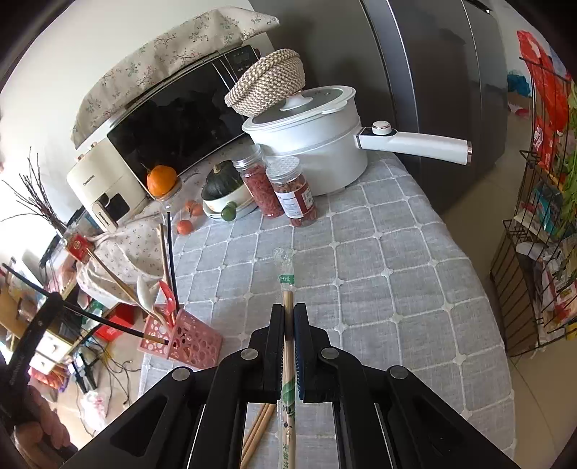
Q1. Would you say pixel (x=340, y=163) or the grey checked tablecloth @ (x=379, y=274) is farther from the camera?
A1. Pixel (x=340, y=163)

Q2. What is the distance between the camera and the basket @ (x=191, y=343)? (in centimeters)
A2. 25.9 cm

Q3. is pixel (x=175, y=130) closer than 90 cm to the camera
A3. Yes

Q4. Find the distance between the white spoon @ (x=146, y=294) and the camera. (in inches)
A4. 9.6 in

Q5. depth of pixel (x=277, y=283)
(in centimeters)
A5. 34.8 cm

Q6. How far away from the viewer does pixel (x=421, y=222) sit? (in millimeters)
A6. 309 mm

